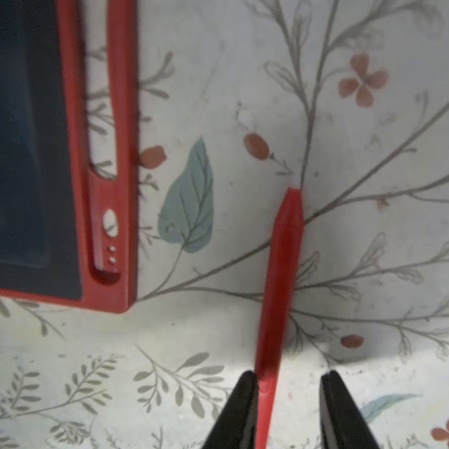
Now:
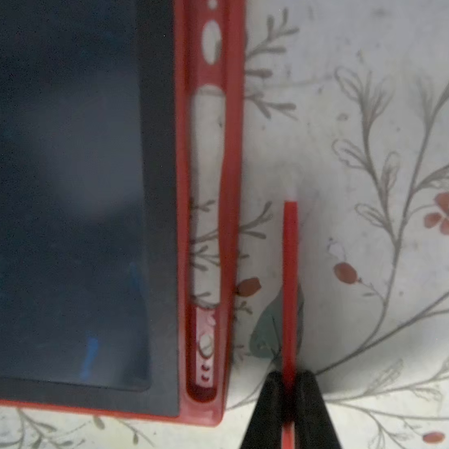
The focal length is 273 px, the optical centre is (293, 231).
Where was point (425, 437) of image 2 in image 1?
[343, 340]
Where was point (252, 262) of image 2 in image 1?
[155, 127]
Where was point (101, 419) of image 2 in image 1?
[4, 305]
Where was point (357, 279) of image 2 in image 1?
[269, 154]
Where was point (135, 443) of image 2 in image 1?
[44, 334]
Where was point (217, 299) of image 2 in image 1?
[115, 168]
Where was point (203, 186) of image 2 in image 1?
[94, 28]
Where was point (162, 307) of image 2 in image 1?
[56, 172]
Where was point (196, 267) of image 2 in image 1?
[92, 128]
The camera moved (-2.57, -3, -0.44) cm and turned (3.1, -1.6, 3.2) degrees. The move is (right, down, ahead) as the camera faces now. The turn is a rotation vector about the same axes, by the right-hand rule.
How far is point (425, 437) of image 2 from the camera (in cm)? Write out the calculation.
Same point in image 1: (343, 340)
Lens distortion: small, but non-square pixels can throw off triangulation
Estimated depth ≈ 10.1 cm
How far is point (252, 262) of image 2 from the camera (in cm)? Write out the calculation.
Same point in image 1: (155, 127)
Lens distortion: small, but non-square pixels can throw off triangulation
Estimated depth ≈ 8.4 cm
